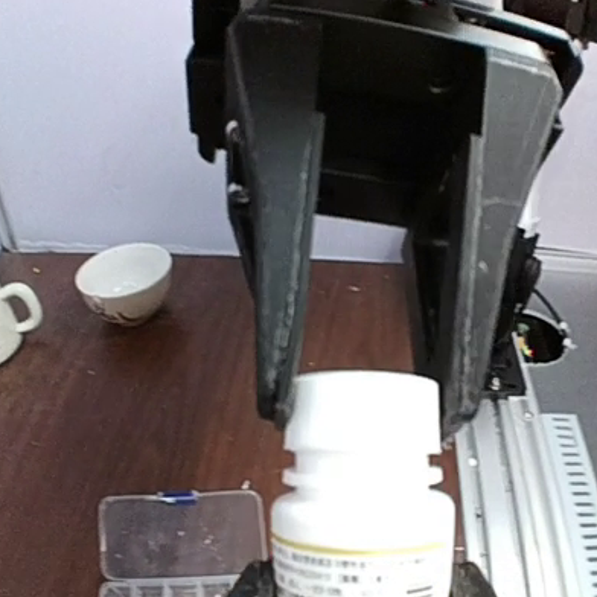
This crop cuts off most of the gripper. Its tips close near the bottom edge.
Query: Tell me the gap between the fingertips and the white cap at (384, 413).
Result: ~4.1 cm
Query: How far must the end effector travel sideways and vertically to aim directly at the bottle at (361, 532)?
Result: left: 0.0 cm and up: 2.8 cm
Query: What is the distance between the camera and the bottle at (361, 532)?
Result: ~7.3 cm
